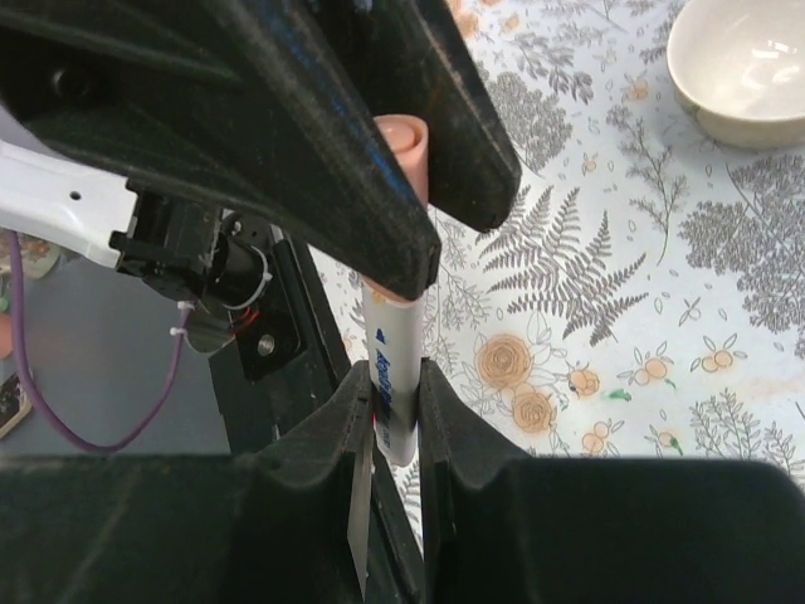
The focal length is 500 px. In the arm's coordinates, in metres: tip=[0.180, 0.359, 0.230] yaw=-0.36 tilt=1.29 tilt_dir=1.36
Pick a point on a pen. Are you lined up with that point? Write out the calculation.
Pen: at (393, 317)
Going straight down, the gripper lands at: (552, 444)
Offset right in the picture ≈ 0.025 m (measured in the arm's xy plane; from this camera angle, the point appears left of the landing spot)
Offset up in the picture ≈ -0.004 m
Picture right, in the arm's axes = (cos(yaw), sin(yaw)) = (cos(-0.36), sin(-0.36)) = (0.936, -0.352)
Picture up, in the arm's axes = (-sin(yaw), cos(yaw)) = (0.352, 0.936)
Move = offset right × picture right + offset up × picture up = 0.025 × (0.936, -0.352) + (-0.004) × (0.352, 0.936) = (0.022, -0.013) m
New position = tip + move = (0.180, 0.359) + (0.022, -0.013) = (0.202, 0.346) m
Distance to move = √(0.022² + (-0.013)²) = 0.026 m
Lined up (within 0.02 m)? 0.026 ≥ 0.02, so no
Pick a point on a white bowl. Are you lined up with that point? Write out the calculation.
White bowl: at (736, 50)
Going straight down, the gripper lands at: (552, 444)
Offset right in the picture ≈ 0.151 m
Offset up in the picture ≈ 0.235 m
Picture right, in the arm's axes = (cos(yaw), sin(yaw)) = (cos(-0.36), sin(-0.36)) = (0.936, -0.352)
Picture up, in the arm's axes = (-sin(yaw), cos(yaw)) = (0.352, 0.936)
Move = offset right × picture right + offset up × picture up = 0.151 × (0.936, -0.352) + 0.235 × (0.352, 0.936) = (0.224, 0.167) m
New position = tip + move = (0.180, 0.359) + (0.224, 0.167) = (0.404, 0.526) m
Distance to move = √(0.224² + 0.167²) = 0.279 m
Lined up (within 0.02 m)? 0.279 ≥ 0.02, so no
